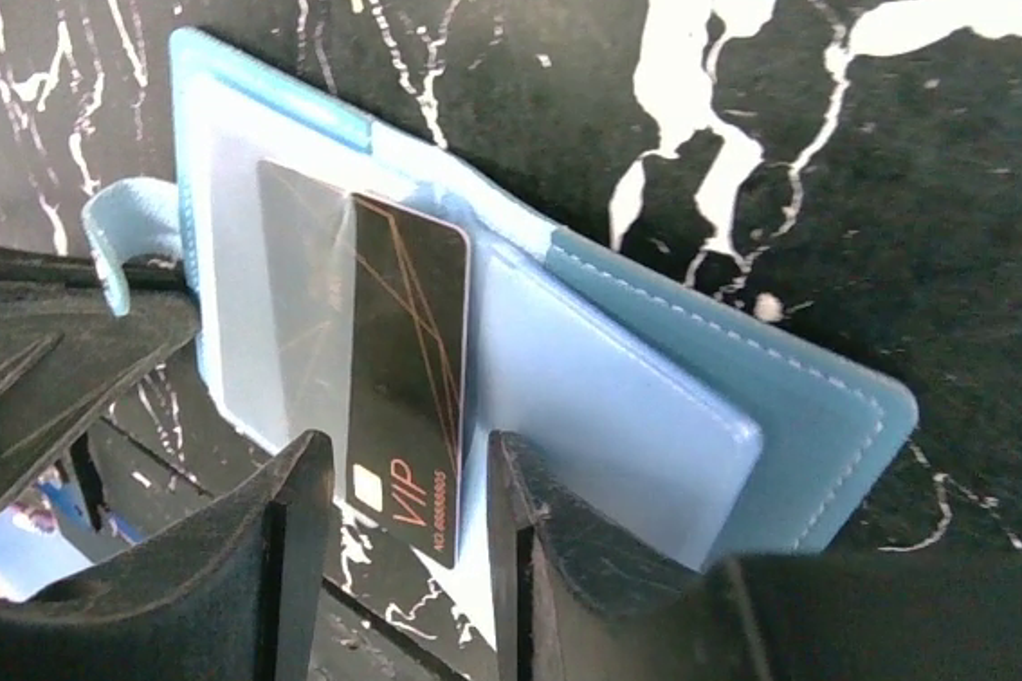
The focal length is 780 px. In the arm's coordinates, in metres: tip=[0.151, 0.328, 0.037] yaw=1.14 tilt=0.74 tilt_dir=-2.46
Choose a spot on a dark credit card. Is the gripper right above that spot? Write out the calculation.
Dark credit card: at (410, 247)
Spot straight below the gripper: (440, 421)
Offset right in the image ≈ -0.008 m
Offset up in the image ≈ 0.035 m
Image right, in the arm's axes = (cos(yaw), sin(yaw)) = (cos(1.14), sin(1.14)) = (0.418, 0.909)
Image up, in the arm's axes = (-sin(yaw), cos(yaw)) = (-0.909, 0.418)
Move = offset right · image right + offset up · image up = -0.008 · (0.418, 0.909) + 0.035 · (-0.909, 0.418) = (-0.035, 0.007) m
Goal = tip + move = (0.151, 0.328) + (-0.035, 0.007) = (0.116, 0.335) m
Distance to move = √((-0.035)² + 0.007²) = 0.036 m
Lined up (within 0.02 m)? 0.036 ≥ 0.02, so no
